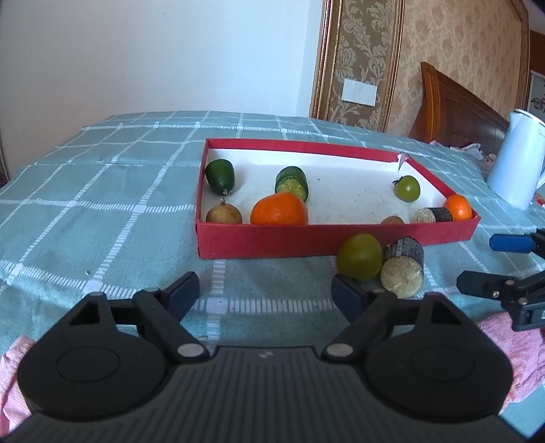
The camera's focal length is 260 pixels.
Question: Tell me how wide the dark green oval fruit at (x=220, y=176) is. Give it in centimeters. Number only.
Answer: 2.9

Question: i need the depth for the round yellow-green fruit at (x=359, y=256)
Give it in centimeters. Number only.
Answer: 16.7

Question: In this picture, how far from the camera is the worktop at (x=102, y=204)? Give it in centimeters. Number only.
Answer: 22.7

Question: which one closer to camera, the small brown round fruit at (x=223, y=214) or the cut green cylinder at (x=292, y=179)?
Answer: small brown round fruit

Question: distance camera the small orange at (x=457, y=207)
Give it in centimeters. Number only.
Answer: 23.2

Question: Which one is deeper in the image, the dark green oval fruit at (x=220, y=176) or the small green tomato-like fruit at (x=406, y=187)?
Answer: small green tomato-like fruit

